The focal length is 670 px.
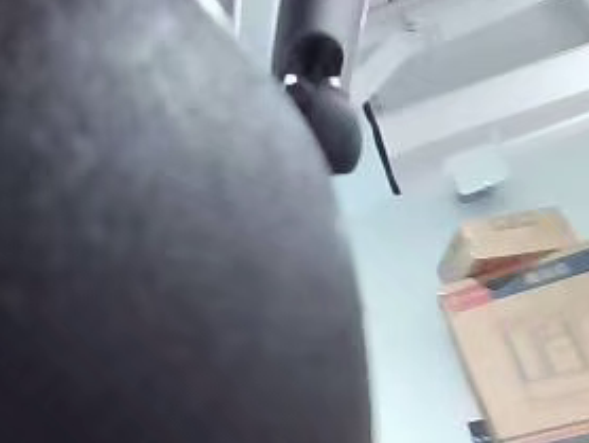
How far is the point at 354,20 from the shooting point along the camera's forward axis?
125mm

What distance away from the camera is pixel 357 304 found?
0.064 metres

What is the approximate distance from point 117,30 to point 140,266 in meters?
0.019

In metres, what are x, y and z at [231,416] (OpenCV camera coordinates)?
(-0.004, 0.014, 0.049)

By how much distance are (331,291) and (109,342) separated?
22 millimetres

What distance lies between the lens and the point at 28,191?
44 millimetres

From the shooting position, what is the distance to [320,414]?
55 millimetres

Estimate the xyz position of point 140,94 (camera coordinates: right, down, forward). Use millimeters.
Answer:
(-12, -10, 51)

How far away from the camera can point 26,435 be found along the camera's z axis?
0.133 feet

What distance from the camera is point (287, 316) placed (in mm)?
54

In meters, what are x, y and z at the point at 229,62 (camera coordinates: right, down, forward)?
(-0.006, -0.013, 0.059)

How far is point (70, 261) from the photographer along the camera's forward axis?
0.045 metres

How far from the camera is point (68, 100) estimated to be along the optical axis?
0.156 feet

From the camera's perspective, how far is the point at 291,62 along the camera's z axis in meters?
0.117
